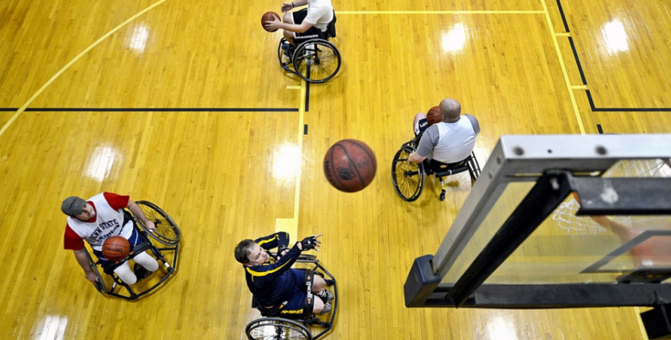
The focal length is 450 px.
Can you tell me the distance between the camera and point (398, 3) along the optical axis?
6.61m

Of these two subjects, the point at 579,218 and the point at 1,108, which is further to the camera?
the point at 1,108

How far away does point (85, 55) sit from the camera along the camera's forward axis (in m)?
6.21

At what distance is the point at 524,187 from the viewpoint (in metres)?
1.29

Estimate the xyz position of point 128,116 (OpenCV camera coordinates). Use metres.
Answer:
(-2.62, -0.68, 5.63)

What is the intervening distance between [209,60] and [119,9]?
6.09 feet

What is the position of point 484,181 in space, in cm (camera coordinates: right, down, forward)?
(45, 3, 134)

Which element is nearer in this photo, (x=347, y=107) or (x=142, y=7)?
(x=347, y=107)

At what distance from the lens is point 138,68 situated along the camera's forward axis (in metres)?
6.07

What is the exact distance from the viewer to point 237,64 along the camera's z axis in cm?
605

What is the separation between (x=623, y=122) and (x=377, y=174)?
3.07m

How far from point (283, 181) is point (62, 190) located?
2.53m

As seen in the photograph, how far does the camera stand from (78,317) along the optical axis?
437cm

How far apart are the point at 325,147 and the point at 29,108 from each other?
3868 millimetres

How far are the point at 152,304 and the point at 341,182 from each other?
2.34m

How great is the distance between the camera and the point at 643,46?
19.8 ft

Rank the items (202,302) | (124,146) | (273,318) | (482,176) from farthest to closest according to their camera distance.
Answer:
(124,146) → (202,302) → (273,318) → (482,176)

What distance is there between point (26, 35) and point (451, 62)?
6.05m

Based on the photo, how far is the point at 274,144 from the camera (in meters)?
5.35

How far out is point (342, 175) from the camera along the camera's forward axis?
3.72 metres

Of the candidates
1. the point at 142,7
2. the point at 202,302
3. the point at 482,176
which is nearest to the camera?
the point at 482,176

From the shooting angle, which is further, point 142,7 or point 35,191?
point 142,7

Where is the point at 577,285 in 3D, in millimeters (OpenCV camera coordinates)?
(993, 473, 1828)
